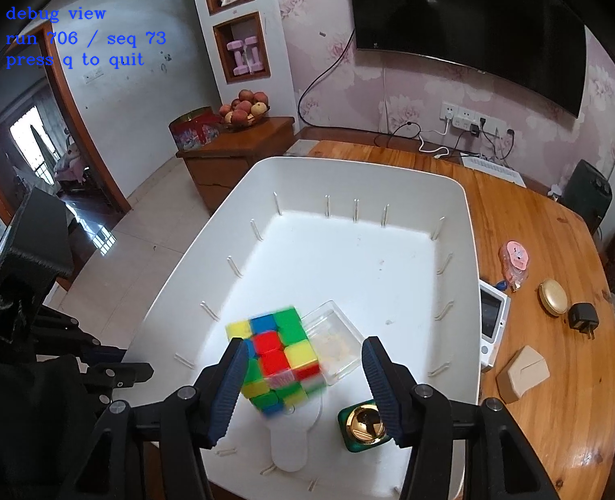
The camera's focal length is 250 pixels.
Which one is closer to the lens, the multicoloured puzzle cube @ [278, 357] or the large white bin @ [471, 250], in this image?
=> the multicoloured puzzle cube
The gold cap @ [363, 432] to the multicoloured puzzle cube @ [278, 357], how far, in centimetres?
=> 8.2cm
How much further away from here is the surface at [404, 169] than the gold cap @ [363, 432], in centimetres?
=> 12.1cm
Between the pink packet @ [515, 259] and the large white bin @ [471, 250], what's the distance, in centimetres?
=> 14.8cm
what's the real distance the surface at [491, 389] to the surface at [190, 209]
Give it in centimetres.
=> 176.4cm
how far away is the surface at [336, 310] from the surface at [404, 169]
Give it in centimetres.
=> 17.2cm
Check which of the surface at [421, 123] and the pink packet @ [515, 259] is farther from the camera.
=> the surface at [421, 123]
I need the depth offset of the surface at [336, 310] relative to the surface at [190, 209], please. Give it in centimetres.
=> -132.4cm
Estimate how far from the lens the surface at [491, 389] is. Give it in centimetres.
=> 16.9cm
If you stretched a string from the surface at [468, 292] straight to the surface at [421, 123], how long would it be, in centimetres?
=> 120.3cm
